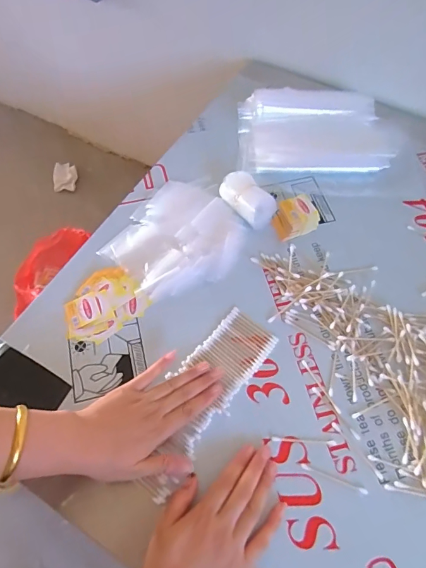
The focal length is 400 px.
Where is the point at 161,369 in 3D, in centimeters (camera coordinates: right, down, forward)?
(-6.0, 9.9, 47.1)

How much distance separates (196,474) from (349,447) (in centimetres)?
17.2

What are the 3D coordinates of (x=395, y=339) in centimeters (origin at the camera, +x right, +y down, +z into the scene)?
(22.8, 6.9, 50.5)

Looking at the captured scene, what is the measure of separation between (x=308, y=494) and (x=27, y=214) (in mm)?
1597

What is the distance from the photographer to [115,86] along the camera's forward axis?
134.1cm

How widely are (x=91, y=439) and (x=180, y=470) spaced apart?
0.323ft

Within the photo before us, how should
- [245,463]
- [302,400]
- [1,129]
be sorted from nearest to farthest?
[245,463] → [302,400] → [1,129]

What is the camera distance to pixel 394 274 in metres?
0.56

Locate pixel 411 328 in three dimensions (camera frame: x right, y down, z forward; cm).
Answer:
(25.0, 5.6, 50.9)

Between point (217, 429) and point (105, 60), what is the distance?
1.18m

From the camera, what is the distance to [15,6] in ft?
3.54

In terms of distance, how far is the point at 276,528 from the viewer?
408 mm

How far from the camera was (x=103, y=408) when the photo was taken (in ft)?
1.38

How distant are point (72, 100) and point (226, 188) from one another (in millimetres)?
1136

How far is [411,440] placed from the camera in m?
0.45

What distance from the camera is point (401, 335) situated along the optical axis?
0.50 m

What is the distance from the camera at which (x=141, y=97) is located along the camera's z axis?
4.476ft

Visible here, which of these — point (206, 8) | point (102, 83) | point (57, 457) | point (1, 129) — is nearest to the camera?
point (57, 457)

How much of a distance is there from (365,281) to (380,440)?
0.668 feet

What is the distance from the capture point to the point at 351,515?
419mm

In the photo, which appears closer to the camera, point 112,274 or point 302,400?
point 302,400

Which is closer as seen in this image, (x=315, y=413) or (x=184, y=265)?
(x=315, y=413)

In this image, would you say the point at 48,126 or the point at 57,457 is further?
the point at 48,126
